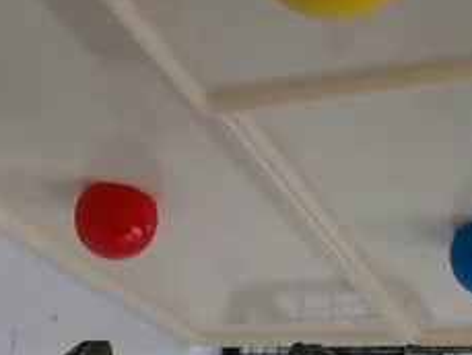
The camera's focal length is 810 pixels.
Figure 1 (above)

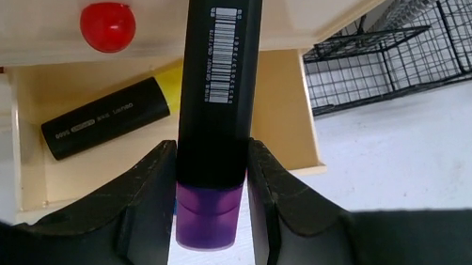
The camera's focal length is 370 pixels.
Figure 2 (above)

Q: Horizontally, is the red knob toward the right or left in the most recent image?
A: Left
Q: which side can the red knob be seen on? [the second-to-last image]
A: Left
